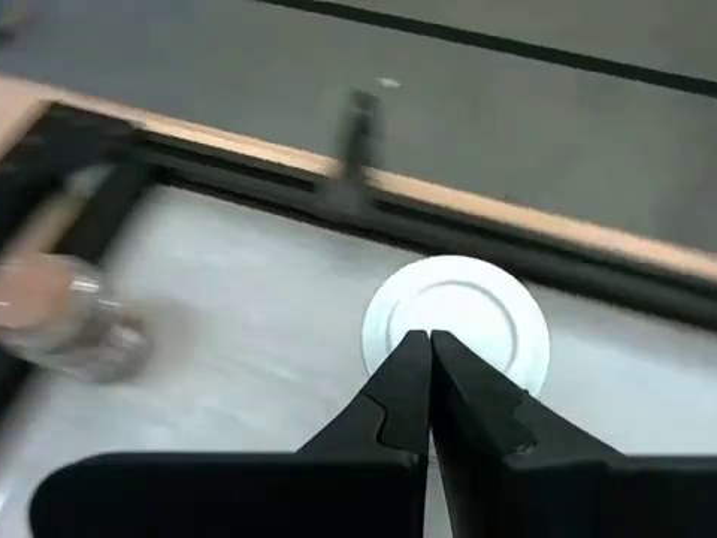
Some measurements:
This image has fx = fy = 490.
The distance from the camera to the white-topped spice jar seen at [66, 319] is 186 mm.
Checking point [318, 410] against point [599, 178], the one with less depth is point [318, 410].
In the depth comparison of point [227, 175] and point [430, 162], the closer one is point [227, 175].
